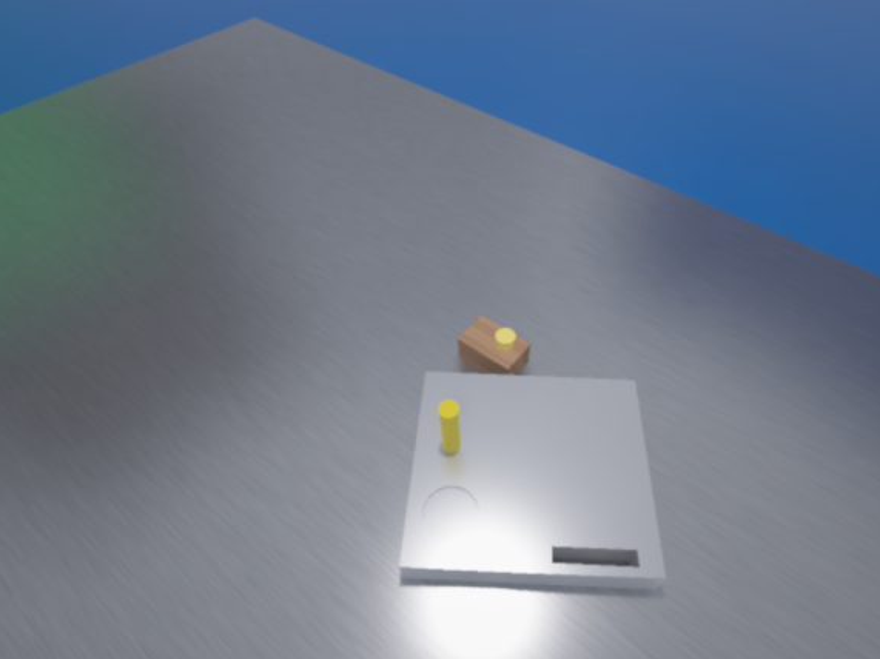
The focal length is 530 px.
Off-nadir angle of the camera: 40 deg
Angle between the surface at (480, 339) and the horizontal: 1 deg
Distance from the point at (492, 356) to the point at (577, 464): 6 in
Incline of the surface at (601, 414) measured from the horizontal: 0 deg
